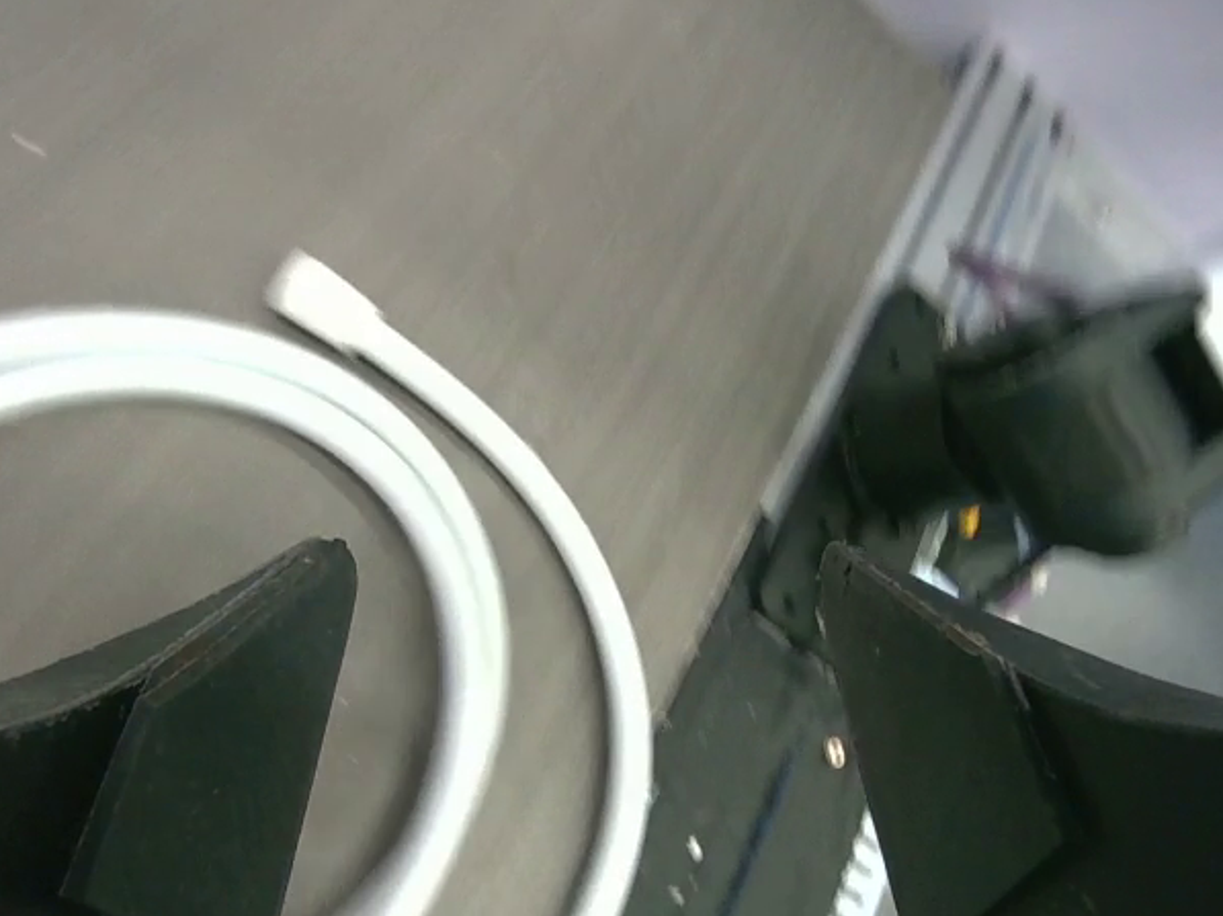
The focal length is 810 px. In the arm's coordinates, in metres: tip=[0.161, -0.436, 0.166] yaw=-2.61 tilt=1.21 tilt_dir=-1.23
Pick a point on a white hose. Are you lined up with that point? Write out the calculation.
White hose: at (509, 453)
Going straight down, the gripper lands at: (402, 628)
Offset right in the picture: about 0.034 m
Offset up in the picture: about 0.065 m
Picture right, in the arm's axes = (cos(yaw), sin(yaw)) = (cos(-2.61), sin(-2.61)) = (-0.862, -0.507)
Picture up, in the arm's axes = (-sin(yaw), cos(yaw)) = (0.507, -0.862)
Move = offset right * picture right + offset up * picture up = 0.034 * (-0.862, -0.507) + 0.065 * (0.507, -0.862) = (0.004, -0.073) m
New position = tip + move = (0.161, -0.436) + (0.004, -0.073) = (0.165, -0.509) m
Distance to move = sqrt(0.004^2 + (-0.073)^2) = 0.073 m
Lined up (within 0.02 m)? 0.073 >= 0.02, so no
